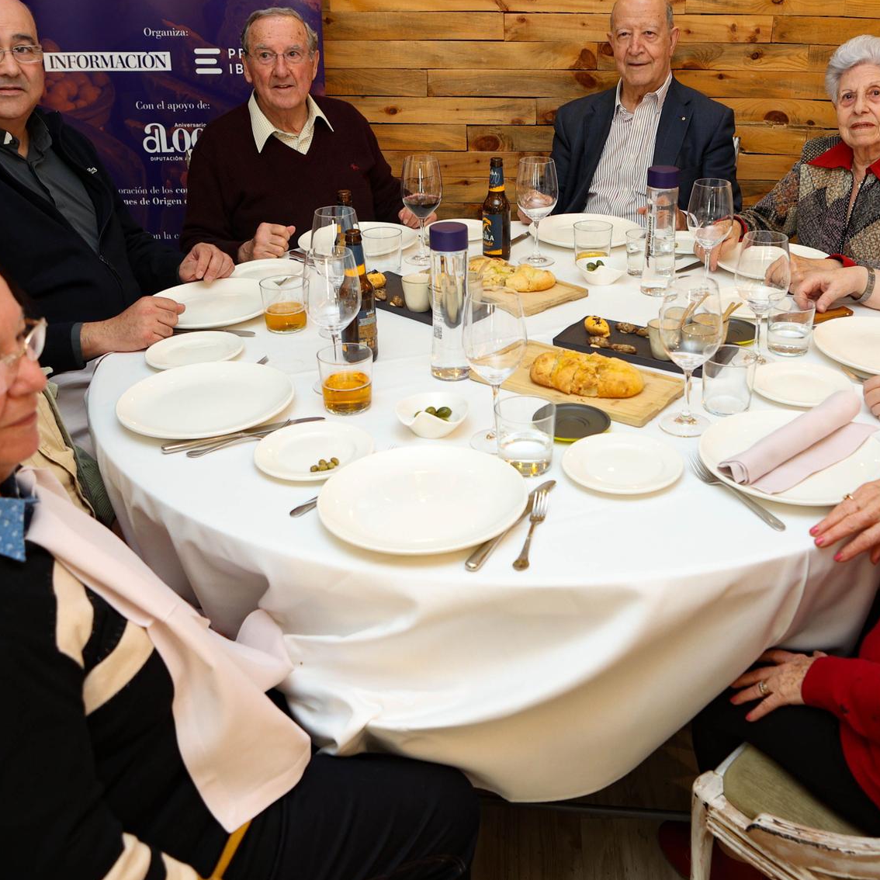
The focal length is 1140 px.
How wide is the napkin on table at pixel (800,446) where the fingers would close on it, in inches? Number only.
2.9
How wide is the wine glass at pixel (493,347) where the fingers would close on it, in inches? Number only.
3.2
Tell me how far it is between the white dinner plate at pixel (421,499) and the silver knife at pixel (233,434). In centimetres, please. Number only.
32.5
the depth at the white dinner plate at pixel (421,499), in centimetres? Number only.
141.0
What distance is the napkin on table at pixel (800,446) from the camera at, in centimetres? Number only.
148.6
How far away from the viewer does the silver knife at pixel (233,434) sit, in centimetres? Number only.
156.8
